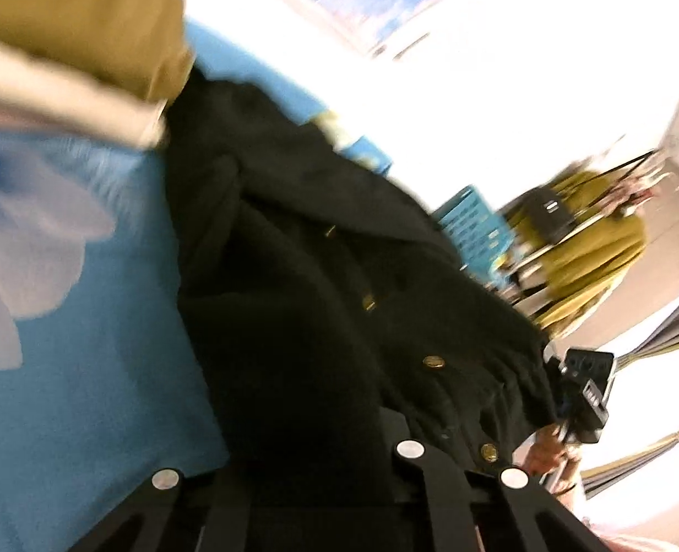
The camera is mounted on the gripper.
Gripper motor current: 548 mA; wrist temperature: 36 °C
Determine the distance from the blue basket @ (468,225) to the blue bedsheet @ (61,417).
1044 millimeters
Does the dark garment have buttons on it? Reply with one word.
Yes
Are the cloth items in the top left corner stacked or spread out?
Stacked in a pile
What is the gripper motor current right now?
The gripper motor current is 548 mA.
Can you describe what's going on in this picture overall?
A dark garment with gold-coloured buttons lies on a blue floral sheet, with the gripper's black fingers along the bottom edge. A pile of mustard and cream cloth sits at the top left. On the right are a blue basket, more mustard fabric, and a hand near a black device.
